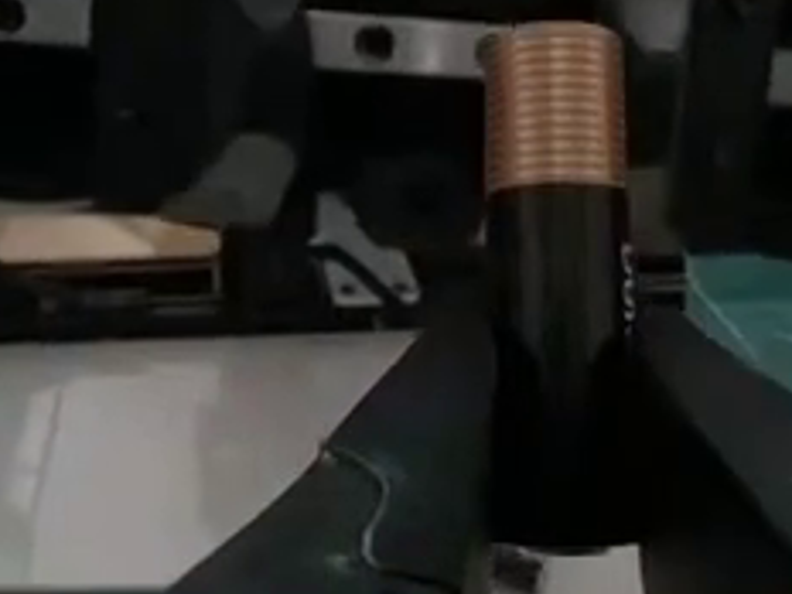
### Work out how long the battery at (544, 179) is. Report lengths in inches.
2.0in end to end.

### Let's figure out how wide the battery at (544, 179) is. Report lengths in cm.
1.3cm or so.

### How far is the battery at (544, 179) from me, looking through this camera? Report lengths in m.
Its depth is about 0.105m.

